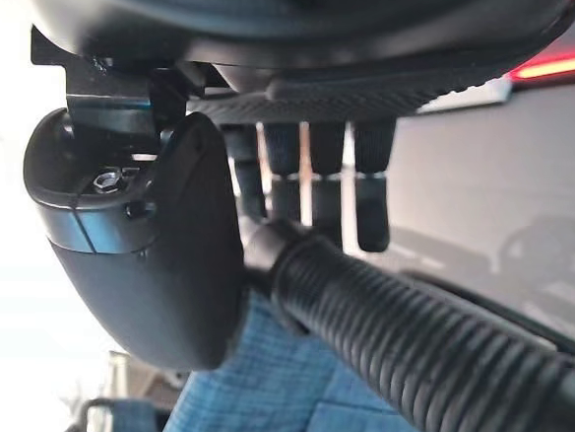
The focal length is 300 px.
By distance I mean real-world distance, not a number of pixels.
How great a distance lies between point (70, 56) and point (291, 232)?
0.232 feet

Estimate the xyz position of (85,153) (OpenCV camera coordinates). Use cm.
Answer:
(-4.7, -1.5, 6.9)

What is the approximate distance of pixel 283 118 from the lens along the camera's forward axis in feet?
0.298

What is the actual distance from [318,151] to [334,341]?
77 mm

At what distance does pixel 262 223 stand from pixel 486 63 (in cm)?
8.4

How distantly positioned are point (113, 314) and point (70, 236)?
0.027 meters

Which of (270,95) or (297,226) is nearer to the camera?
(270,95)

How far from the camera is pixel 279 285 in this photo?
0.090 metres

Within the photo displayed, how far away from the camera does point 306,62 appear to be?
0.059 meters

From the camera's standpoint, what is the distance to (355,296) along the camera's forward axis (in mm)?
72

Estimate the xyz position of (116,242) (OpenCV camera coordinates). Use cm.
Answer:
(-3.8, 0.6, 6.6)

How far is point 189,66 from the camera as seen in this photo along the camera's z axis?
68mm

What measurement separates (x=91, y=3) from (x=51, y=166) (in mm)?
36

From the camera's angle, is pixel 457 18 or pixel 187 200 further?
pixel 187 200

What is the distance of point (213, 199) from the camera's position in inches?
3.24

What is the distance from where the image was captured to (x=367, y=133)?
0.112 meters

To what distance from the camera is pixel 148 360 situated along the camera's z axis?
0.093 metres

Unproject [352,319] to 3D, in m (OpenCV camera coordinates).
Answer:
(0.015, 0.024, 0.070)

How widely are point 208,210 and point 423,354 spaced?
60 millimetres

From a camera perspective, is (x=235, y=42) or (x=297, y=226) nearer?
(x=235, y=42)

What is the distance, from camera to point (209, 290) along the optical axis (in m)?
0.086
